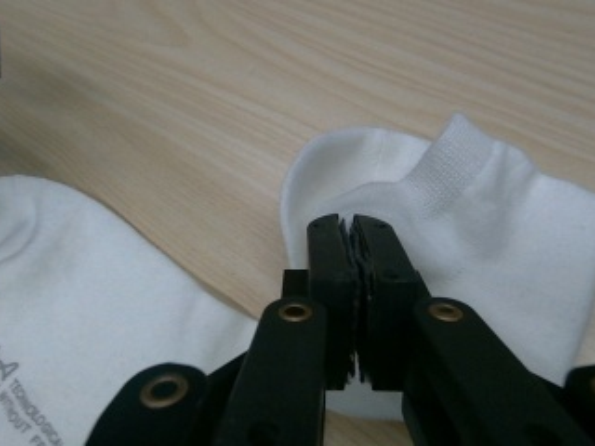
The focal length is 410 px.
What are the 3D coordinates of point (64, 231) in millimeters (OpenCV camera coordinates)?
(-90, 3, 157)

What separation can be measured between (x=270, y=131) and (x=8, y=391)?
12.9cm

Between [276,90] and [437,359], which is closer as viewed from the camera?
[437,359]

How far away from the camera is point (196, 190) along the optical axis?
160mm

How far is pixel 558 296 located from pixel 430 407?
0.05m

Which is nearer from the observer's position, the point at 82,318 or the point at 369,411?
the point at 369,411

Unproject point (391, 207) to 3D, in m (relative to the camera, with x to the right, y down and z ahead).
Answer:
(0.024, -0.004, 0.105)

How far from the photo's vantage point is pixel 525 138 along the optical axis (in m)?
0.15

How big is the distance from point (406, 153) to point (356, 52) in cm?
8.2

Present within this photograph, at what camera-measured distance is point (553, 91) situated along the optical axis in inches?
6.27

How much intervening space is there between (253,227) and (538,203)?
0.300 feet

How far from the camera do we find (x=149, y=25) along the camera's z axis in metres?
0.21

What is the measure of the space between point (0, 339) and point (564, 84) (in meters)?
0.23

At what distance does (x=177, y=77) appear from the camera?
19.2cm

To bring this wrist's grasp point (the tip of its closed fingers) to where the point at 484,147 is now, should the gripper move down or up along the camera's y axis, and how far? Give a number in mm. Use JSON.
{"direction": "up", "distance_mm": 25}

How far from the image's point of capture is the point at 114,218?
0.515 feet

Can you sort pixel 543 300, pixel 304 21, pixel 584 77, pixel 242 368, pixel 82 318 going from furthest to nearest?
1. pixel 304 21
2. pixel 584 77
3. pixel 82 318
4. pixel 543 300
5. pixel 242 368

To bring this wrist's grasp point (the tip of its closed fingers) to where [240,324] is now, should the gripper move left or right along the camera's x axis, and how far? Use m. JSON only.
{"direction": "left", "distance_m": 0.031}

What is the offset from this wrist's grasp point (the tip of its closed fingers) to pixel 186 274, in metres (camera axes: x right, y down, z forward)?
(-0.051, 0.012, 0.031)

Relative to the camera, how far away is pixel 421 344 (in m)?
0.06

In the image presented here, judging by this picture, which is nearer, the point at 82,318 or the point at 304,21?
the point at 82,318

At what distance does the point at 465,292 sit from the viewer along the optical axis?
96 mm

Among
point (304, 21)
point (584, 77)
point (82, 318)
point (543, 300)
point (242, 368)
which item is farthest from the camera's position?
point (304, 21)

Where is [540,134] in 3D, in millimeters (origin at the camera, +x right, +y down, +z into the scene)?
(93, -34, 151)

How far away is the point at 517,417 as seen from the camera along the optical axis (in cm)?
4.8

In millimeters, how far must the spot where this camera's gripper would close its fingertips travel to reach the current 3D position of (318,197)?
15
